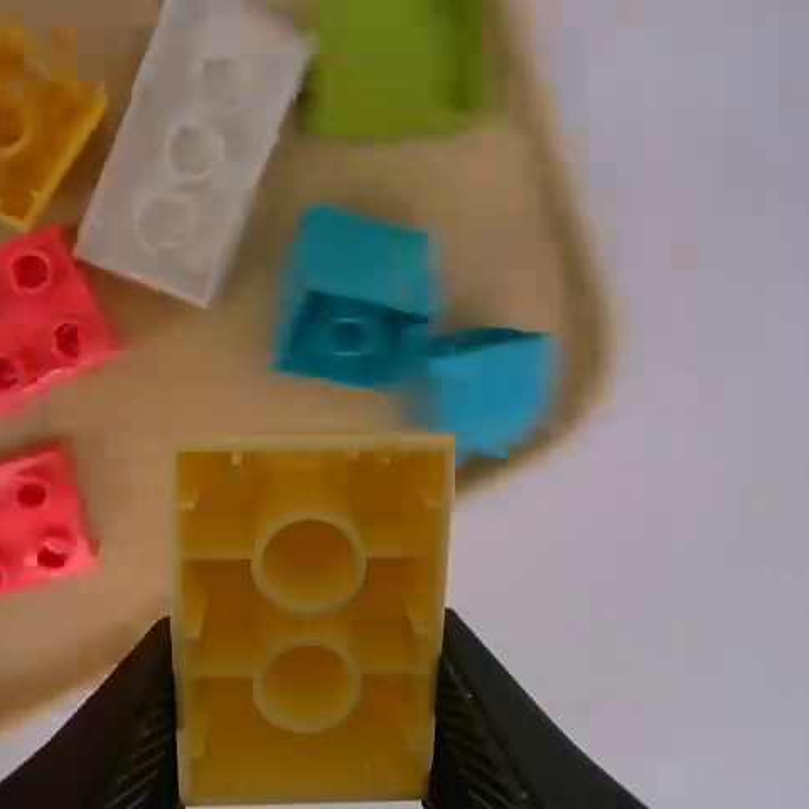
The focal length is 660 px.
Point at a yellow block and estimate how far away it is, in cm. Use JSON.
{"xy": [310, 508], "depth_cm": 7.8}
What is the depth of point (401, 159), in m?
0.171
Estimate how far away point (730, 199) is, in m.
0.193
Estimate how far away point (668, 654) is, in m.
0.218
